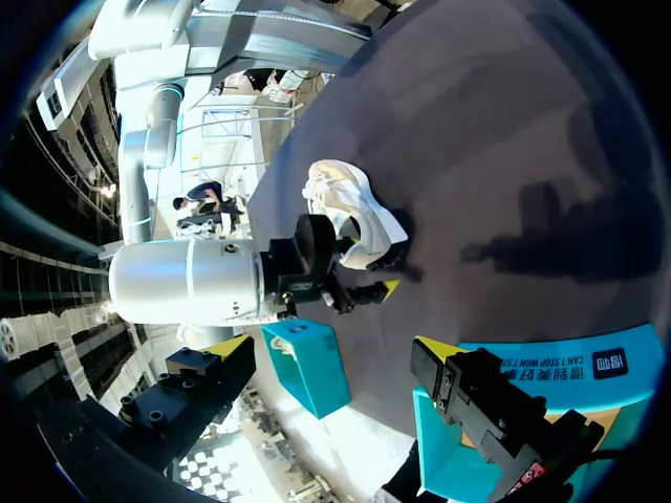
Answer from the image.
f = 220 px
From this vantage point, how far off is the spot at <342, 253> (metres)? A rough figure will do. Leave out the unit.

0.37

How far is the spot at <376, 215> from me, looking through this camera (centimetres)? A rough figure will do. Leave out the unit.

38

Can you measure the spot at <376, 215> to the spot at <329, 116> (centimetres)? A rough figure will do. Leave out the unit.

31

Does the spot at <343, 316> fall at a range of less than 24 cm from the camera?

no

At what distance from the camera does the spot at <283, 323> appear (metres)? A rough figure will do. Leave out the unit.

0.81

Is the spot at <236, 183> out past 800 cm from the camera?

no

